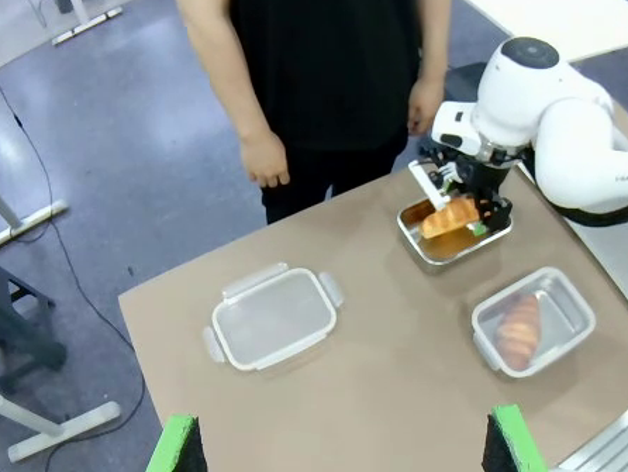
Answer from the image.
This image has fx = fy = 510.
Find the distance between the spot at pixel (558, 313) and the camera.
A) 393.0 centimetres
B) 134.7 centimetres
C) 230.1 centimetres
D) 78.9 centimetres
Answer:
D)
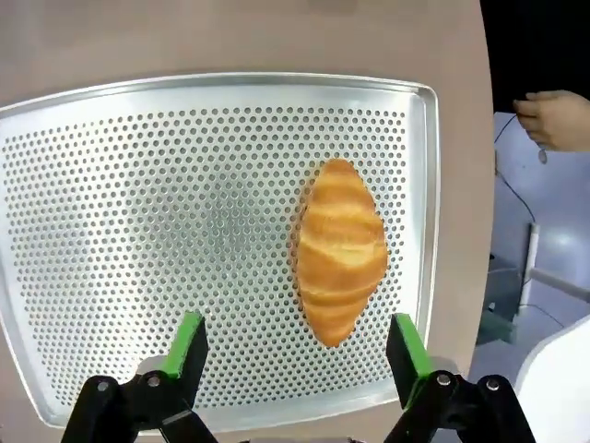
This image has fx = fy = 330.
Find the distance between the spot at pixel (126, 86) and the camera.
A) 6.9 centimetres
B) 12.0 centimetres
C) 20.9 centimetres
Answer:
C)
